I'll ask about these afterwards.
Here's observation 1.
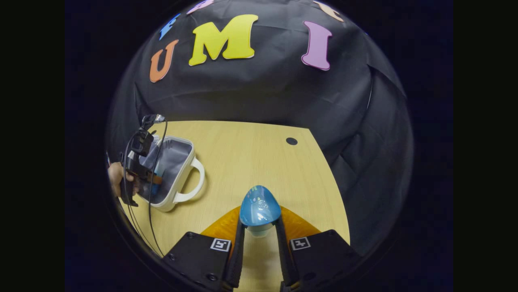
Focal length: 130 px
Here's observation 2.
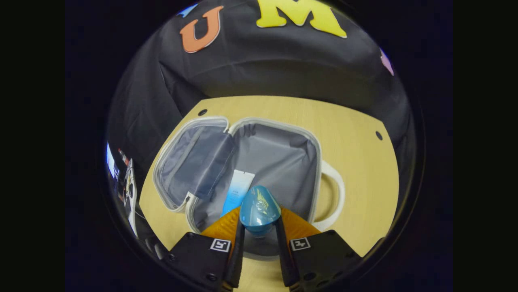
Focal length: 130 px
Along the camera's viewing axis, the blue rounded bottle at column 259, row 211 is 4.1 in out.
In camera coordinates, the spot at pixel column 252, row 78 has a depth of 20.4 in.
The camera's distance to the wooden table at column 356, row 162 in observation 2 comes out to 10.6 in.
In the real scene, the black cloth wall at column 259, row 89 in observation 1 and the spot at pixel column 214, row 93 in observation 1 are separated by 8.8 in, point to point.
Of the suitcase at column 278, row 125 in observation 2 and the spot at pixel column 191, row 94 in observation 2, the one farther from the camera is the spot at pixel column 191, row 94 in observation 2.
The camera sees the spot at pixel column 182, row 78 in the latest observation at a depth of 23.1 in.
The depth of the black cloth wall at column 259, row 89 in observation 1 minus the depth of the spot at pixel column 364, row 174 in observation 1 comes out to -5.2 in.
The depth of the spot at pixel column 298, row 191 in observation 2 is 9.6 in.
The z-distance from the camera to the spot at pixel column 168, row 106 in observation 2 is 26.3 in.
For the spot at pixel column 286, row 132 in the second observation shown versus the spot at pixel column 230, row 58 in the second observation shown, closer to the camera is the spot at pixel column 286, row 132 in the second observation shown.
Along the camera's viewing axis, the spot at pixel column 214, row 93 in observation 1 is 21.6 in out.
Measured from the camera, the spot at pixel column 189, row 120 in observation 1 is 26.6 in away.
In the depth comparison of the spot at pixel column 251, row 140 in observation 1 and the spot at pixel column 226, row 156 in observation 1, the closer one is the spot at pixel column 226, row 156 in observation 1.
